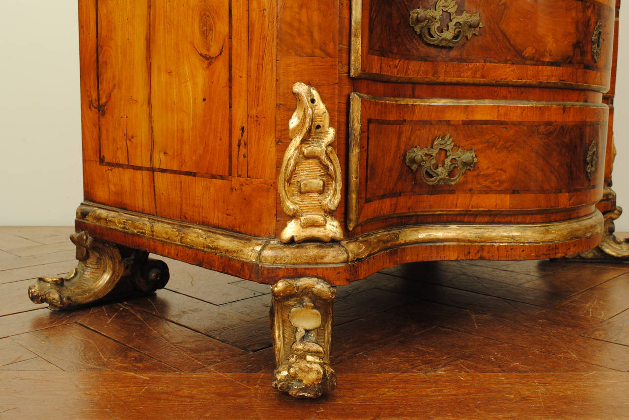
greater longest dimension the ornate brass hardware seen at column 448, row 166 vs the scrolled giltwood foot seen at column 100, row 275 = the scrolled giltwood foot
est. length of the carved giltwood ornament seen at column 310, row 172 = 0.23 meters
the carved giltwood ornament seen at column 310, row 172 camera distance = 1.44 meters
